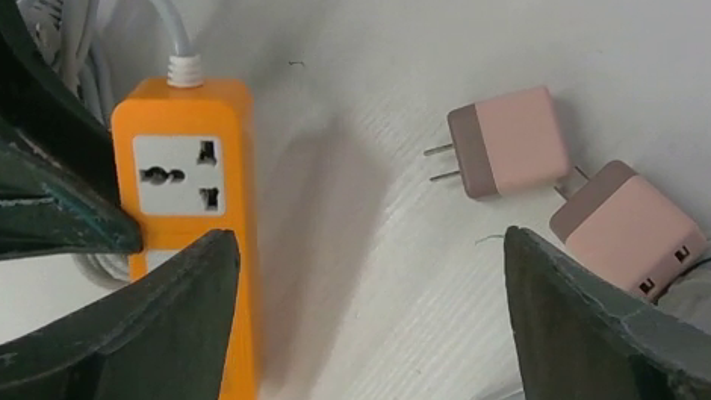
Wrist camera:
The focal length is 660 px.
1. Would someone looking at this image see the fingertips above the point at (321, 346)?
yes
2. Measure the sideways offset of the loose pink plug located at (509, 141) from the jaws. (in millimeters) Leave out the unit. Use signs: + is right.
59
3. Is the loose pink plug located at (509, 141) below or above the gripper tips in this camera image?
above
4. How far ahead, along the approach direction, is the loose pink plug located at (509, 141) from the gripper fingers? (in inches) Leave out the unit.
4.1
